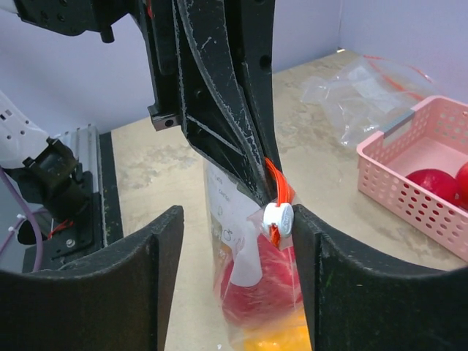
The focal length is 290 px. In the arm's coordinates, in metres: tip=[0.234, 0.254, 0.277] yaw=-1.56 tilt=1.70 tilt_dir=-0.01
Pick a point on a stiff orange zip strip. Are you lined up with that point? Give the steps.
Stiff orange zip strip: pixel (287, 194)
Going straight down, the gripper lands at: (251, 268)
Error right in the image: about 0.027 m
Error up in the image: about 0.002 m
Image right, in the arm's axes = (cos(yaw), sin(yaw)) = (cos(-1.56), sin(-1.56)) = (0.011, -1.000)
Image up, in the arm's axes = (-sin(yaw), cos(yaw)) = (1.000, 0.011)
Move = error right * image right + error up * image up = 0.027 * (0.011, -1.000) + 0.002 * (1.000, 0.011) = (0.002, -0.027) m
New position = tip + move = (0.234, 0.254) + (0.002, -0.027) = (0.236, 0.227) m
Distance to move = sqrt(0.002^2 + (-0.027)^2) = 0.027 m
Lined up (within 0.02 m)? 0.027 >= 0.02, so no
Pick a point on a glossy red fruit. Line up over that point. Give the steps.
Glossy red fruit: pixel (436, 180)
Going straight down, the gripper lands at: (251, 268)
Error right in the image: about 0.236 m
Error up in the image: about 0.172 m
Image right, in the arm's axes = (cos(yaw), sin(yaw)) = (cos(-1.56), sin(-1.56)) = (0.011, -1.000)
Image up, in the arm's axes = (-sin(yaw), cos(yaw)) = (1.000, 0.011)
Move = error right * image right + error up * image up = 0.236 * (0.011, -1.000) + 0.172 * (1.000, 0.011) = (0.175, -0.234) m
New position = tip + move = (0.234, 0.254) + (0.175, -0.234) = (0.409, 0.020) m
Distance to move = sqrt(0.175^2 + (-0.234)^2) = 0.292 m
Lined up before moving (within 0.02 m)? 0.292 >= 0.02, so no
